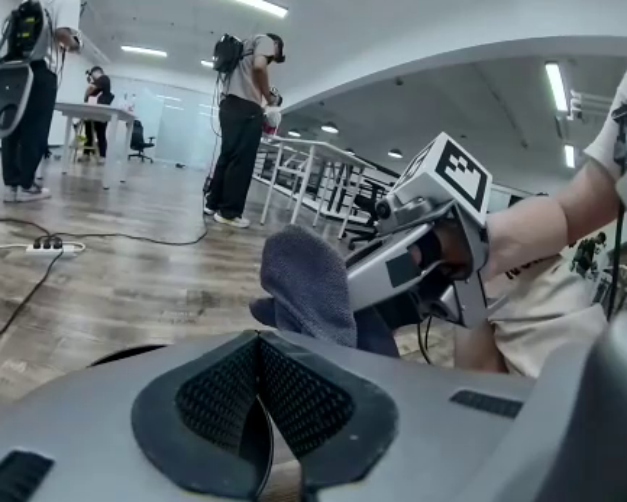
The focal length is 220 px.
- Is the separation between pixel 377,323 and the camera under 40 centimetres?
= yes
- Is the separation between the cloth at 309,282 and the camera under 12 centimetres?
= no
- Is the separation between pixel 102,54 and the camera under 100 centimetres?
= no
- Is the separation between pixel 339,378 and the camera under 5 centimetres?
= no
- Is the separation between pixel 251,265 and the camera under 220 centimetres?
= yes
- Is the separation between pixel 118,184 and the camera under 300 centimetres?
= yes
